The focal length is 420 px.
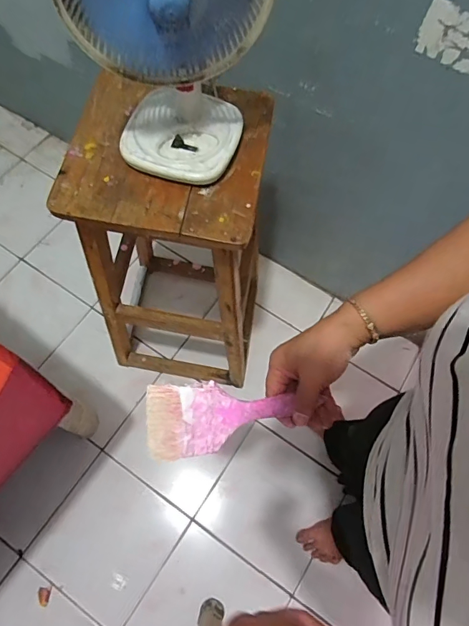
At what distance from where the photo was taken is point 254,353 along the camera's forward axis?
48.34 inches

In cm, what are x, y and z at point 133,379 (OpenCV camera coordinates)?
(-27.8, 18.2, 116.2)

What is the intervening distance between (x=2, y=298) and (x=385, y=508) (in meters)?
1.221

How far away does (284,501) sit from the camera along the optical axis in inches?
42.41

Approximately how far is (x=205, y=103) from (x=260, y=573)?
99.8 centimetres

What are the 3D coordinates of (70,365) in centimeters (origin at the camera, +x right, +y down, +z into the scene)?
(-44.4, 14.1, 114.4)

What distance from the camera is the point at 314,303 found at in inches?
52.15

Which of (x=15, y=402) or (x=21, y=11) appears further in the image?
(x=21, y=11)

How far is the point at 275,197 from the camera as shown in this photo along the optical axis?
109.0 centimetres

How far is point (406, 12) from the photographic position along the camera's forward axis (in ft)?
1.973

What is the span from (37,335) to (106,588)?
2.200ft

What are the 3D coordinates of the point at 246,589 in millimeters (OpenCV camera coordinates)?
(27, 639, 982)

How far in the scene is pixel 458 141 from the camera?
72.0 cm

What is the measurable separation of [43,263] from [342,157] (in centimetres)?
92.3

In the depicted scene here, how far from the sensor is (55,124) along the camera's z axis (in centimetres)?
141.2

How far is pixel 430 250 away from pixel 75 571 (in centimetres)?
104.7

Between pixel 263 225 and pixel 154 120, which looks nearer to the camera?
pixel 154 120

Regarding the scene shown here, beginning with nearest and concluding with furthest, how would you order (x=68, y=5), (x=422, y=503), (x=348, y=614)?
1. (x=422, y=503)
2. (x=68, y=5)
3. (x=348, y=614)

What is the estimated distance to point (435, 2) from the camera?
1.881 ft

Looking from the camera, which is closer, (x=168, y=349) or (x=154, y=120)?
(x=154, y=120)

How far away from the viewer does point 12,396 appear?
61.8cm

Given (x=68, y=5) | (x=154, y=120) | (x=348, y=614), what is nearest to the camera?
(x=68, y=5)

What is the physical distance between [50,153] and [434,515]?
4.996ft
